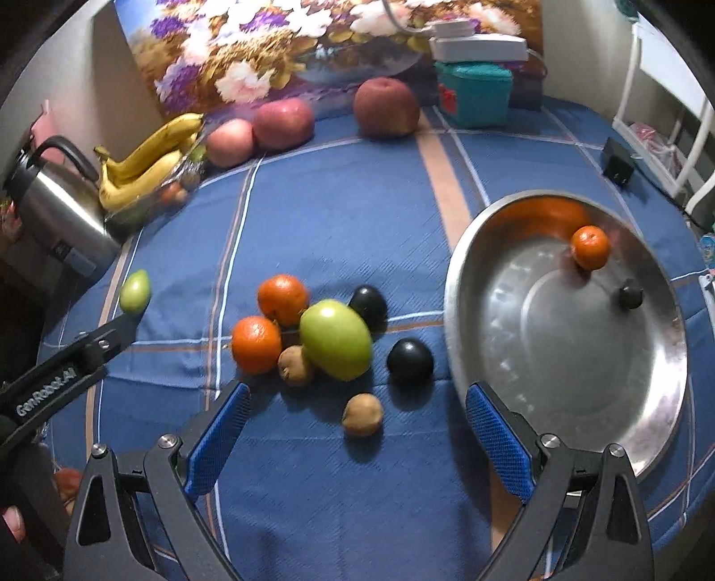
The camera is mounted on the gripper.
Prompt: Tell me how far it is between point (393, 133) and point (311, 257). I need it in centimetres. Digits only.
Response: 17.7

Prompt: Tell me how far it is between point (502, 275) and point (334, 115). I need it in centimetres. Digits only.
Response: 31.8

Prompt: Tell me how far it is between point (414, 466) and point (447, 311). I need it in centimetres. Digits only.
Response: 9.7

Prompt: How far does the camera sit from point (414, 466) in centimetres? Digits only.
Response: 14.6

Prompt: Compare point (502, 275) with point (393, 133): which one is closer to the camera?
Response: point (502, 275)

